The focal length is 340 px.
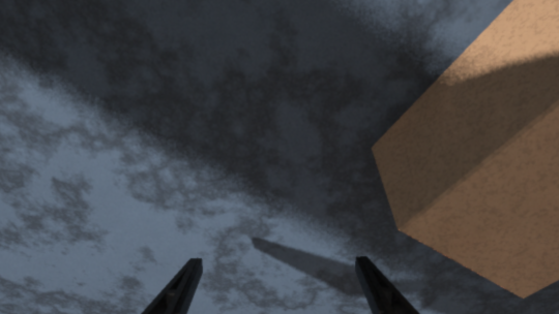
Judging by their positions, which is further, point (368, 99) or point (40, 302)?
point (40, 302)

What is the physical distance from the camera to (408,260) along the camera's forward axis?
18.7 centimetres

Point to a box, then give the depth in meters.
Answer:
(513, 144), 0.087 meters

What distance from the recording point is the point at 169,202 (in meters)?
0.172

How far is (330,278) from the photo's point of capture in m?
0.199

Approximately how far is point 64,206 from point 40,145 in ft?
0.123

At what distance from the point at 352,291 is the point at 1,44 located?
21.0 cm

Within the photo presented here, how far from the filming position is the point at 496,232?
104 millimetres

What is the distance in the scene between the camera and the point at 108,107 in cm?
14.4

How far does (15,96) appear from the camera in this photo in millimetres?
143

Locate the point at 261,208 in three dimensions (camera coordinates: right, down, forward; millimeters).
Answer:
(-9, 26, 171)

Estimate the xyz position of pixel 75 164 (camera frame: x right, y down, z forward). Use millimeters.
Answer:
(-97, 4, 162)

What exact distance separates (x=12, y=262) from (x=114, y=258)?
6.6 centimetres

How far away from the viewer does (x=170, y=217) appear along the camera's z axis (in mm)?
178

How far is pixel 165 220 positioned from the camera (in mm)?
179

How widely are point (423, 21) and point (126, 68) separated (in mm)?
111

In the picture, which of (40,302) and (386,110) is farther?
(40,302)
